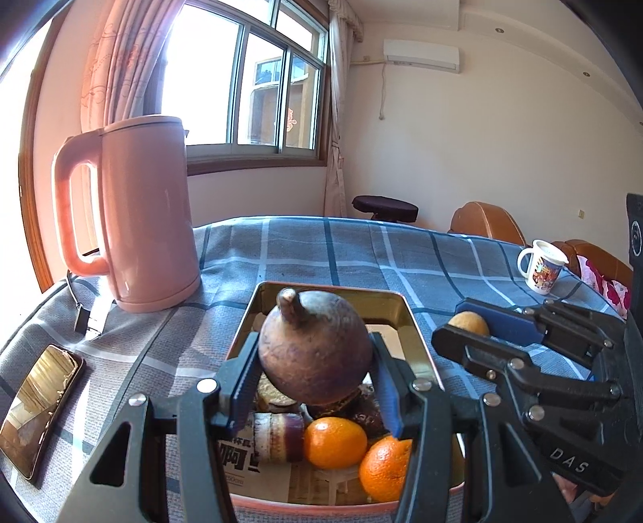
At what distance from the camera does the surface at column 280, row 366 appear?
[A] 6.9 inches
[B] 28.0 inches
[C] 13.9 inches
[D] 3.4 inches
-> D
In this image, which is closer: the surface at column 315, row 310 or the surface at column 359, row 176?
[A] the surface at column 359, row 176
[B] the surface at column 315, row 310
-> B
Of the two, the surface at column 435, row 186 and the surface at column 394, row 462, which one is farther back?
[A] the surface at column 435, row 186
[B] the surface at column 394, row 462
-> A
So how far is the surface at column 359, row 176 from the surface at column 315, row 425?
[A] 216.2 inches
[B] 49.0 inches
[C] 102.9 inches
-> C
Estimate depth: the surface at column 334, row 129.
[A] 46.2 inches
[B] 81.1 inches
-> B
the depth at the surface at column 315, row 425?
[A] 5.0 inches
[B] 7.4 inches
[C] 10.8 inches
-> A
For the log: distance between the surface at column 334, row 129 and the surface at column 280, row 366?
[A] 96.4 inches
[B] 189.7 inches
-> A
